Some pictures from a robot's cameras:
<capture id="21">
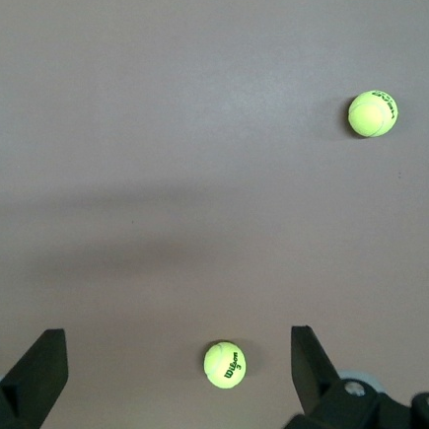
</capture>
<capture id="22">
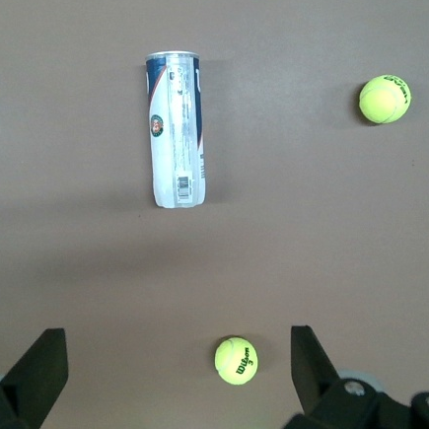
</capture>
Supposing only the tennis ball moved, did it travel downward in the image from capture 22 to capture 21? Yes
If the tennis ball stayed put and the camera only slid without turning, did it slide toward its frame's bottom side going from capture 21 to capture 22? Yes
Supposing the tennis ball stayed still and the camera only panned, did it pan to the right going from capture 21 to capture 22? No
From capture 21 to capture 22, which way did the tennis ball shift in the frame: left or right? Right
